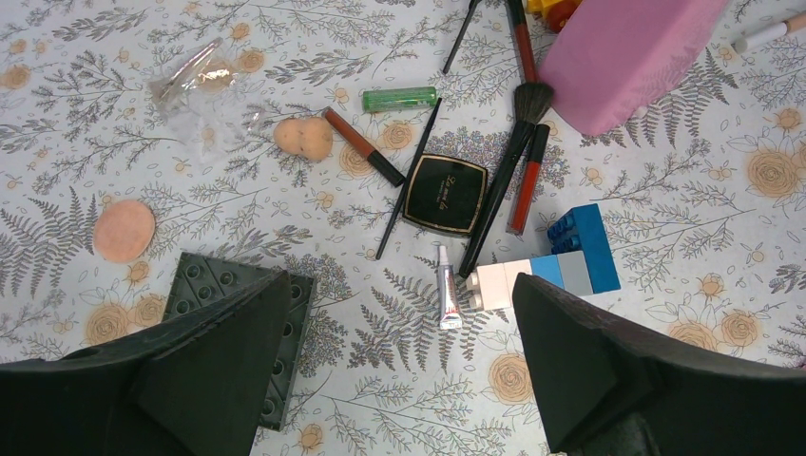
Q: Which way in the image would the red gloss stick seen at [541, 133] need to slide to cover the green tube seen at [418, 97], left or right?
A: left
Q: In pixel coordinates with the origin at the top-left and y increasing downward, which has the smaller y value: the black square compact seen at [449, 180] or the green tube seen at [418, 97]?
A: the green tube
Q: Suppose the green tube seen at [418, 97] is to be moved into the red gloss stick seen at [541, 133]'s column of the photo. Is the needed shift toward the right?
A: yes
